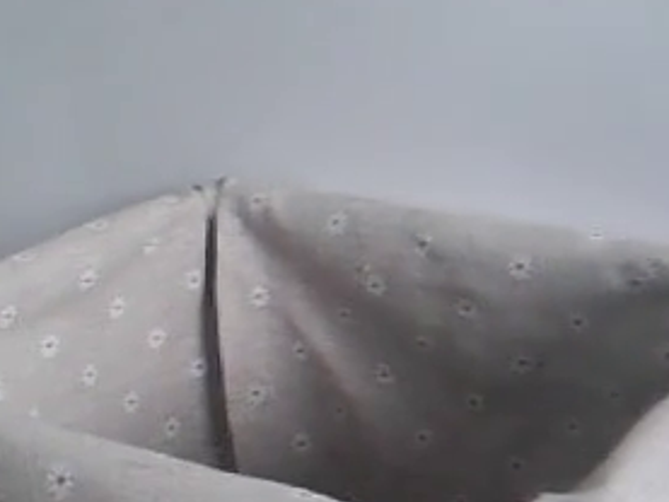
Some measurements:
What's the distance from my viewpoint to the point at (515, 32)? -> ~51.3 centimeters.
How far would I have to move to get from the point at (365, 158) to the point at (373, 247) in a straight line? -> ~5.1 centimeters.
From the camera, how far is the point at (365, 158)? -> ~57.5 centimeters.
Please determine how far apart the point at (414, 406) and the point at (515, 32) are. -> ~17.8 centimeters.
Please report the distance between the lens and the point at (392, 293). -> ~54.9 centimeters.
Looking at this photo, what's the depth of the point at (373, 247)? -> ~54.8 centimeters.
